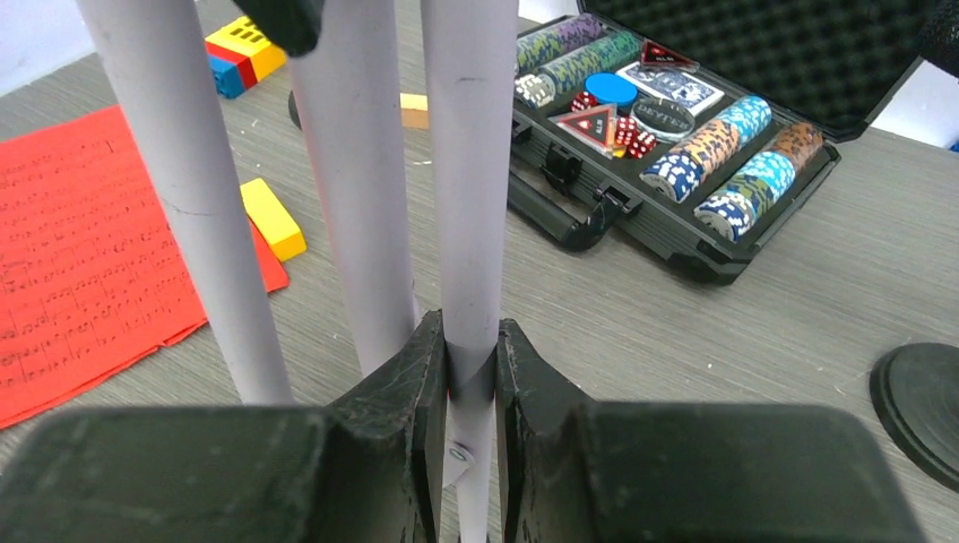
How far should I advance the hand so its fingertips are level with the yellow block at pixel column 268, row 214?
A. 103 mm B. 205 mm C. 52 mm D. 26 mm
B.
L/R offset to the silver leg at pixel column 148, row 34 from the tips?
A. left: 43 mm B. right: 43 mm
A.
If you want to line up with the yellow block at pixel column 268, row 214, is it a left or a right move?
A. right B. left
B.
